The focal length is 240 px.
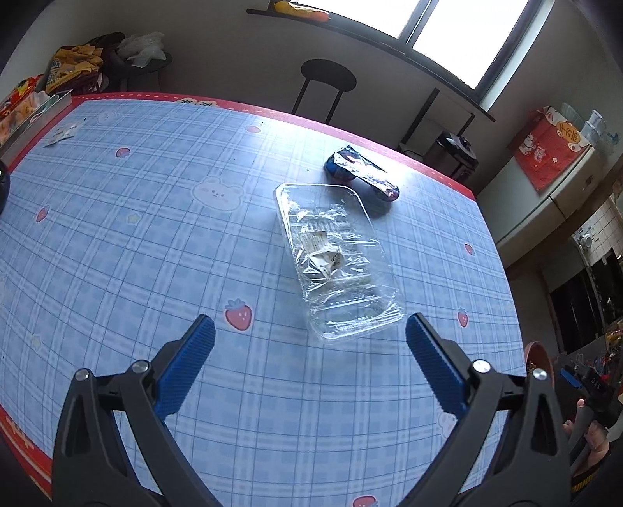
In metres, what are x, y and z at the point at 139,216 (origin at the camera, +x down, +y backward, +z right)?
(-0.039, -0.221, -0.196)

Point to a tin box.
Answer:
[34, 116]

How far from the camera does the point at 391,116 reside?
117.5 centimetres

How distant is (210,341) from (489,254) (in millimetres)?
520

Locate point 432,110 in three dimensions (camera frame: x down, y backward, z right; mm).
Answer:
(-829, -1109, 714)

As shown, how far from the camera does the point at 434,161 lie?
3.624 feet

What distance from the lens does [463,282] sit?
12.92 inches

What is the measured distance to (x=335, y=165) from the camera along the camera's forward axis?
33.7 centimetres

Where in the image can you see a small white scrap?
(64, 132)

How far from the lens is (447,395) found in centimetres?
6.5

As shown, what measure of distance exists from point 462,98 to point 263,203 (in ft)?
4.832

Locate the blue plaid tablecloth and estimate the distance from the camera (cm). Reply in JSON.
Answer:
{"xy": [156, 234], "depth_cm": 21.8}

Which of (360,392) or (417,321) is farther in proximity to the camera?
(360,392)

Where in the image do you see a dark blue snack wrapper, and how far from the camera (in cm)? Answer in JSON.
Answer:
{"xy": [359, 171], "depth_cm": 35.1}

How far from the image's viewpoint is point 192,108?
364 millimetres

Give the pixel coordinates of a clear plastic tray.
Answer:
(334, 257)

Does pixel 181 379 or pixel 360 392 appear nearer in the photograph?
pixel 181 379

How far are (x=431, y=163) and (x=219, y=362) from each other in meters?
1.328

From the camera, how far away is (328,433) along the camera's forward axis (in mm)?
167

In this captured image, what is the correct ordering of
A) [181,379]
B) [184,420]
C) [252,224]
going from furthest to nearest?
1. [252,224]
2. [184,420]
3. [181,379]

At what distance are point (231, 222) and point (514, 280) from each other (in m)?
2.670

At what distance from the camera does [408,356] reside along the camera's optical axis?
0.762ft
